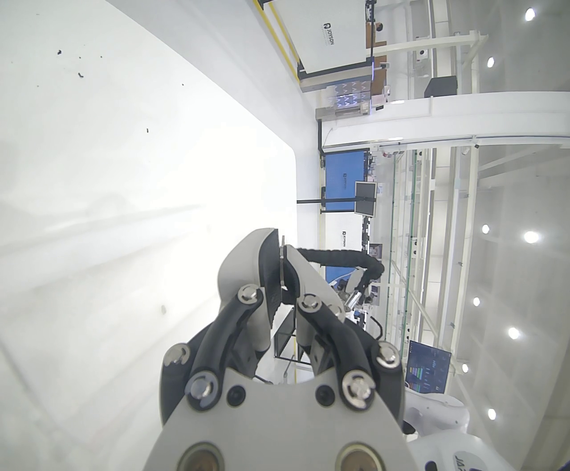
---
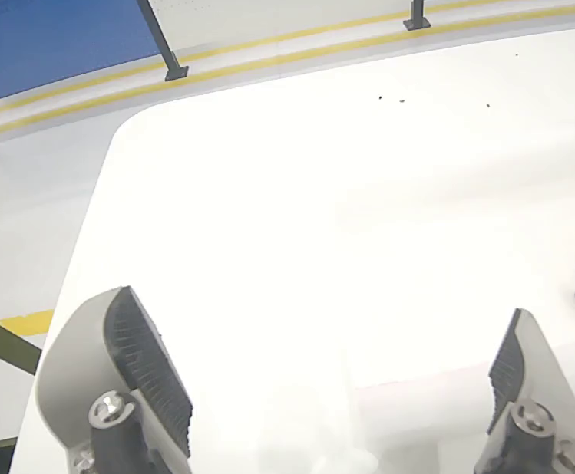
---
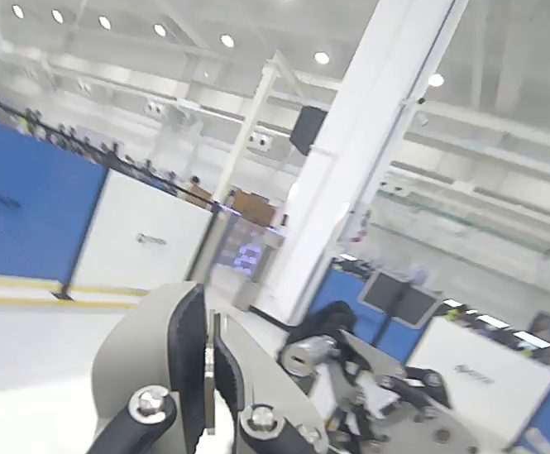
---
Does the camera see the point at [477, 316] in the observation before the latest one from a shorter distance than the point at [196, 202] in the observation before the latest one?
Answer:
yes
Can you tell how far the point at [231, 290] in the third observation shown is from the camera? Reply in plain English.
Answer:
4.90 m or so.
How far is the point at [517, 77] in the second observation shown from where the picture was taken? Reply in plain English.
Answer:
Estimated at 0.34 m.
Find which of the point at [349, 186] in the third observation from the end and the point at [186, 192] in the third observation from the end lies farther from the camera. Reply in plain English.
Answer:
That's the point at [349, 186] in the third observation from the end.
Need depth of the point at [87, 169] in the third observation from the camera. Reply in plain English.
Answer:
Depth: 2.67 m.
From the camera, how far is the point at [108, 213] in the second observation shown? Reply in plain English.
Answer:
0.32 m or so.
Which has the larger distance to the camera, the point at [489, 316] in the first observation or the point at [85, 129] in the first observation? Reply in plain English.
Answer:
The point at [489, 316] in the first observation is more distant.
